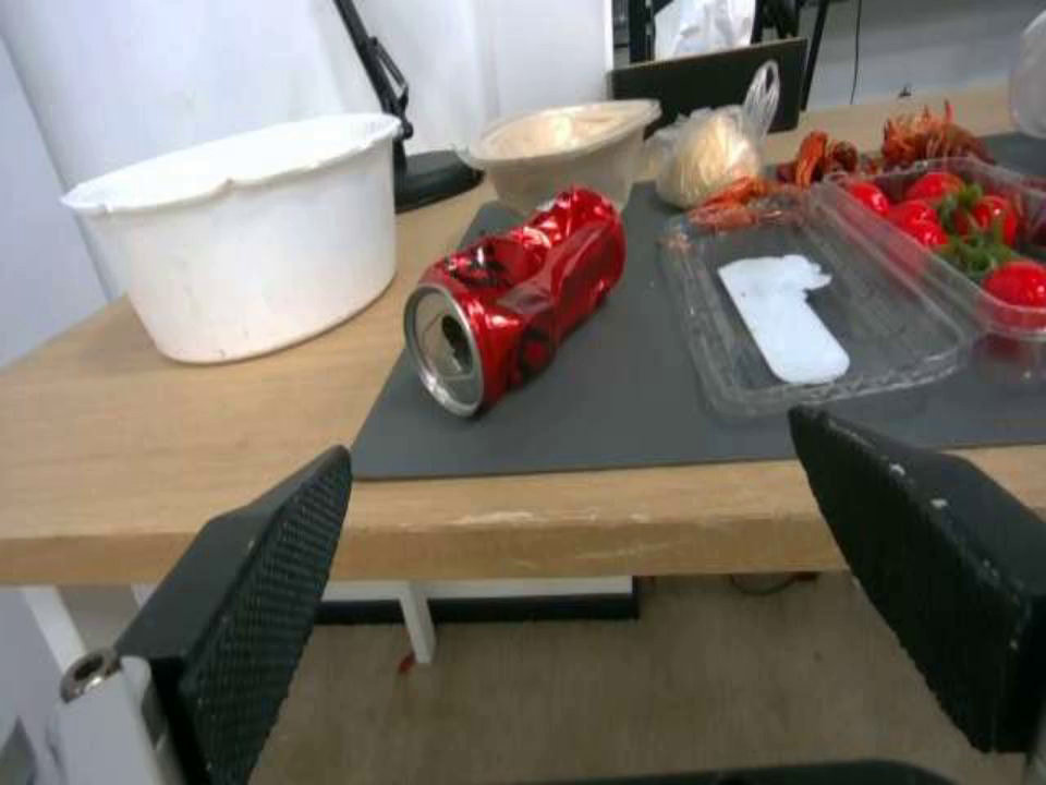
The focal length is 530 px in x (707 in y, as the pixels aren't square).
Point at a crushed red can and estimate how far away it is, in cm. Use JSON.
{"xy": [491, 312], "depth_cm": 25.3}
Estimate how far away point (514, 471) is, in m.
0.241
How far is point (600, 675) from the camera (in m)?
1.037
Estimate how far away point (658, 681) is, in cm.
101.0
